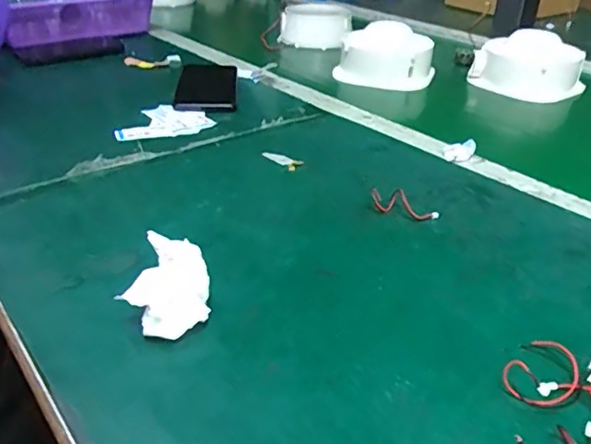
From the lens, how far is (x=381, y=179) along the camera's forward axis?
1.617 feet

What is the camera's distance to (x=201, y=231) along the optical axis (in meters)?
0.408

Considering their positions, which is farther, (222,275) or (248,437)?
(222,275)

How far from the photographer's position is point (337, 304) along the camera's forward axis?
344 millimetres

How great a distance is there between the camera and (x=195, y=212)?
0.434 metres

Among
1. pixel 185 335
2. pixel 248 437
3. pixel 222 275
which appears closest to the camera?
pixel 248 437

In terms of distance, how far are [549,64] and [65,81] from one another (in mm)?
665

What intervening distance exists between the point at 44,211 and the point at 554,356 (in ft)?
1.245

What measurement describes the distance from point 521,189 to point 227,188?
0.265m

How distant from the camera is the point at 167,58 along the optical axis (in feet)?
2.651

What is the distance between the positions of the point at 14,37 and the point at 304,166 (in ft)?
1.708

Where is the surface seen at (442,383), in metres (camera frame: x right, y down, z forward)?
(0.079, 0.087, 0.291)

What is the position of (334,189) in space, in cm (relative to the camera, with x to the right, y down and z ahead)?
(3.5, -3.0, 48.7)

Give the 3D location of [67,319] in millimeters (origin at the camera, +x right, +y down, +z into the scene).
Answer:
(-138, 59, 330)

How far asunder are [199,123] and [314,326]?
345mm

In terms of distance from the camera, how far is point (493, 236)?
1.380 ft

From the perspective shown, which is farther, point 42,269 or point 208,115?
point 208,115

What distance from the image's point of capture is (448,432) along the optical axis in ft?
0.875

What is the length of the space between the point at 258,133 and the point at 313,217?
171 mm

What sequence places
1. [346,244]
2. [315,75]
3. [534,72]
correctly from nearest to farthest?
1. [346,244]
2. [534,72]
3. [315,75]

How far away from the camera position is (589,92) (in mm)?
757

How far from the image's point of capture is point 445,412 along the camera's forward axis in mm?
276

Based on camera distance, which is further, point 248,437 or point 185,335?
point 185,335
